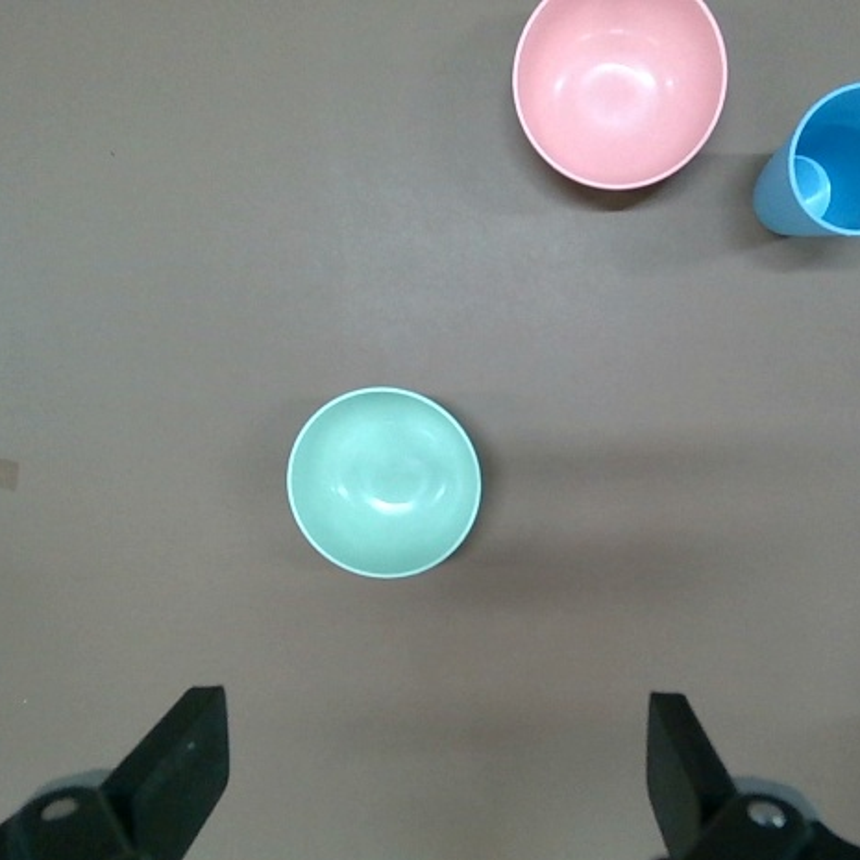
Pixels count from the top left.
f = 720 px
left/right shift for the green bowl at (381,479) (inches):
2.7 to the left
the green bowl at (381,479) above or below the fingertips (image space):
above
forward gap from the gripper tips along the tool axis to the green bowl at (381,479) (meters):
0.382
